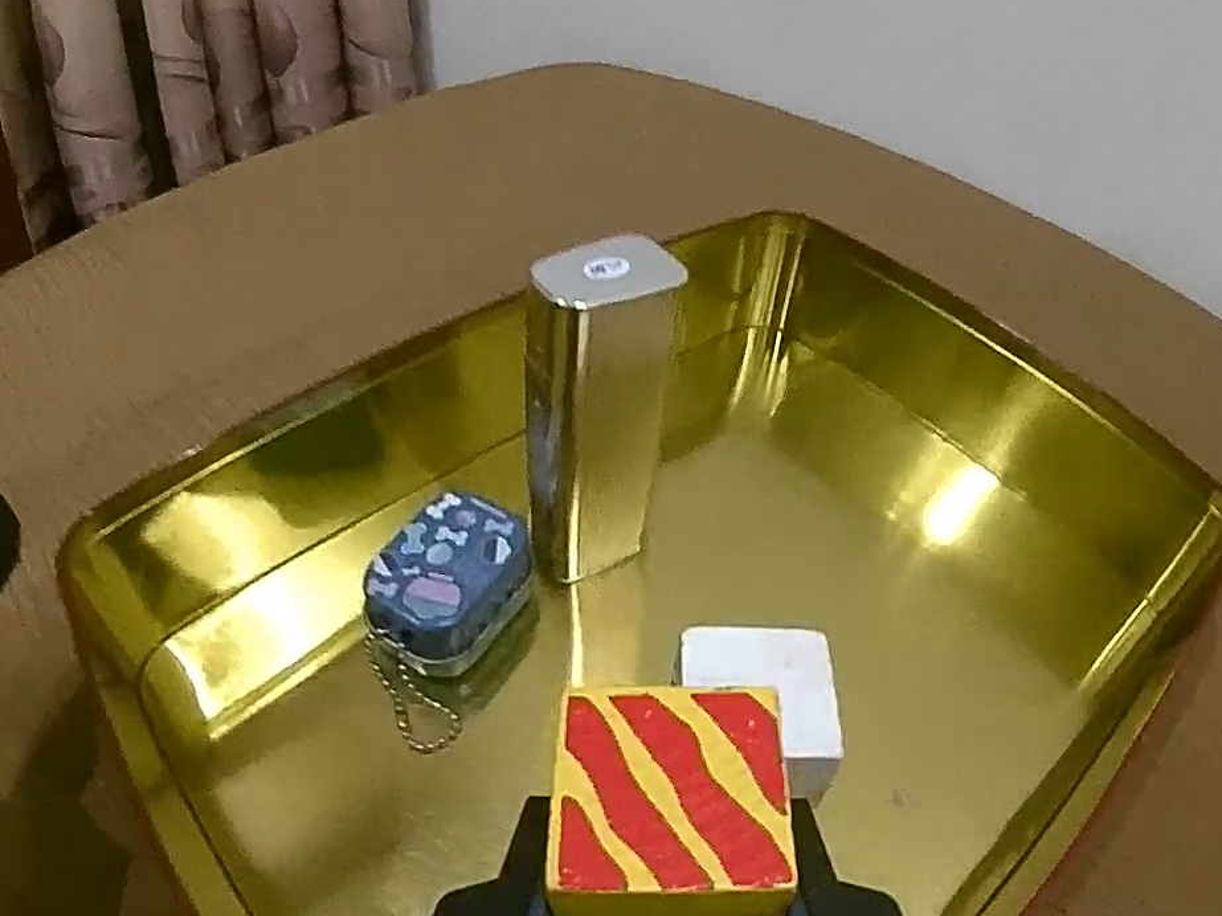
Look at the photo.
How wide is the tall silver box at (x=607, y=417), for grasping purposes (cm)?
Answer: 3.3 centimeters.
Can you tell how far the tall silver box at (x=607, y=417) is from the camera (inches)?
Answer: 7.2 inches.
